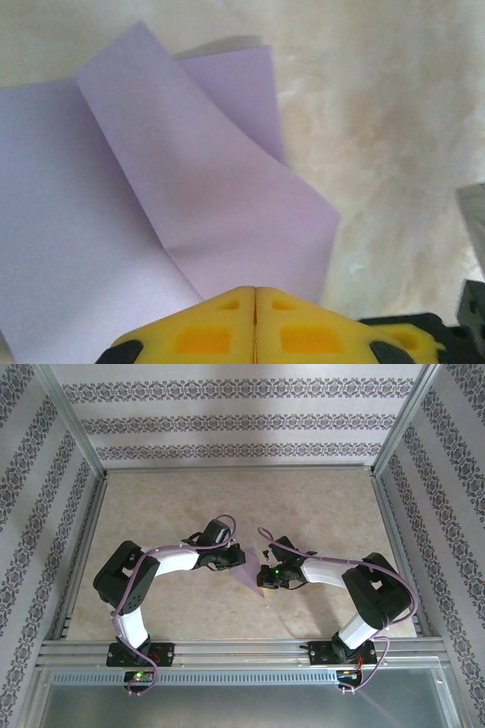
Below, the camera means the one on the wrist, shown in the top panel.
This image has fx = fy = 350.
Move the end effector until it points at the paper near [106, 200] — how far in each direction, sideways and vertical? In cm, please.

4.0 cm to the left and 2.4 cm up.

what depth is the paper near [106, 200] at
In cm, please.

About 9.5 cm.

